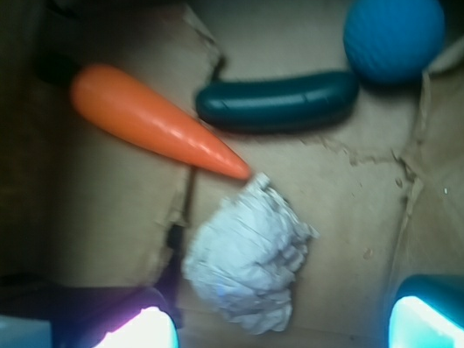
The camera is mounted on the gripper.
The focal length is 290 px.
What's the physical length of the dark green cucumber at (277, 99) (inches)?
Maybe 2.8 in.
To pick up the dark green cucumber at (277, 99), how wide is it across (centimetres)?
2.2 cm
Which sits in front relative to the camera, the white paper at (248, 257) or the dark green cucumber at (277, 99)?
The white paper is closest.
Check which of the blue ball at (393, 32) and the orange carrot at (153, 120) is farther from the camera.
It would be the orange carrot.
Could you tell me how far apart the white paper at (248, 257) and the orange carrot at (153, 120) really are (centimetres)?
Close to 7.6 cm.
